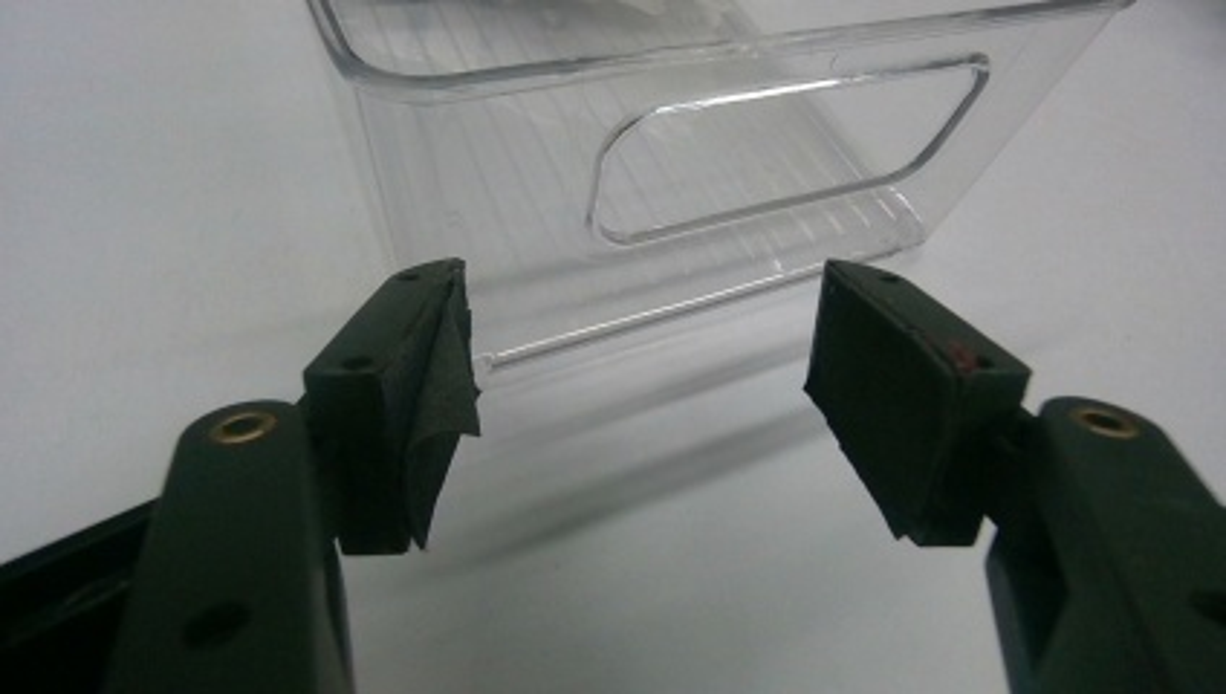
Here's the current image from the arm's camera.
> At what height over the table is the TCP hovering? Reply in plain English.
The tool tip's height over the table is 4.7 centimetres.
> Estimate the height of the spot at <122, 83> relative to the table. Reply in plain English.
The spot at <122, 83> is 0.0 centimetres above the table.
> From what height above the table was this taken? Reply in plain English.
The camera is 13.5 centimetres above the table.
